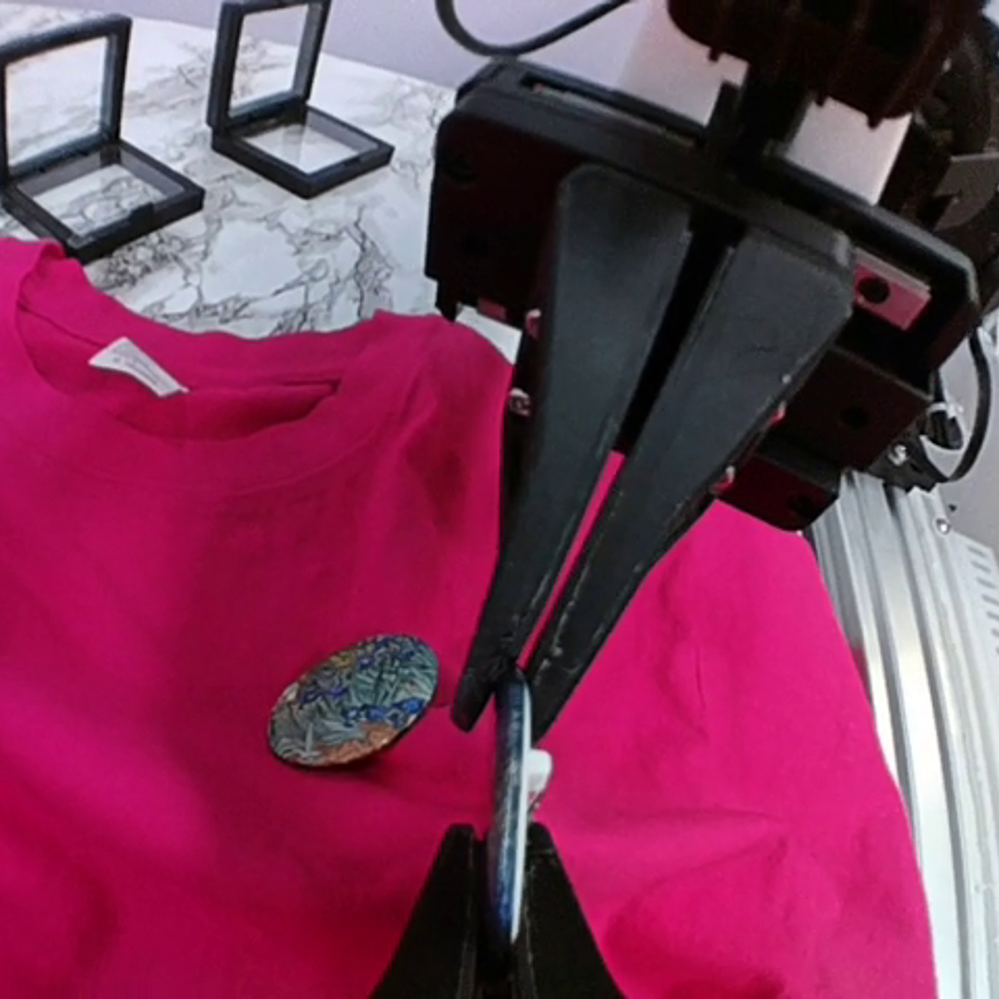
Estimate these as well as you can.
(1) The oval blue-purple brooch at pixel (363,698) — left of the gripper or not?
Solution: yep
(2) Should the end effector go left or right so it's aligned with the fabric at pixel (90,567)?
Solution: left
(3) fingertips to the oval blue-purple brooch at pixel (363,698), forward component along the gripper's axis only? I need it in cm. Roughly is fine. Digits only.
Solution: 5
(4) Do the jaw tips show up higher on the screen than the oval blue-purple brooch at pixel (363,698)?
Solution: nope
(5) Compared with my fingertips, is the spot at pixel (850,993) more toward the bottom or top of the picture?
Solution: bottom
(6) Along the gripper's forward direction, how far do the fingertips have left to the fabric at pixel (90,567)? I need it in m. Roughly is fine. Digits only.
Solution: 0.08
